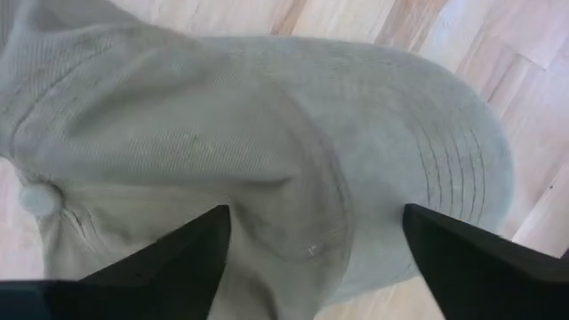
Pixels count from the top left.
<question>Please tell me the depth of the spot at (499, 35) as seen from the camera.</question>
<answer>15.2 centimetres</answer>
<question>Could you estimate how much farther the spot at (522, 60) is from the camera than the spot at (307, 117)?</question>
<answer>5.2 centimetres</answer>
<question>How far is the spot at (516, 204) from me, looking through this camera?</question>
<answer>18.4 centimetres</answer>
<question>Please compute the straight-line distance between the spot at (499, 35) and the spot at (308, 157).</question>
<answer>13.5 centimetres</answer>
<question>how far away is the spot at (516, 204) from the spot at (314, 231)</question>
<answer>16.0 centimetres</answer>
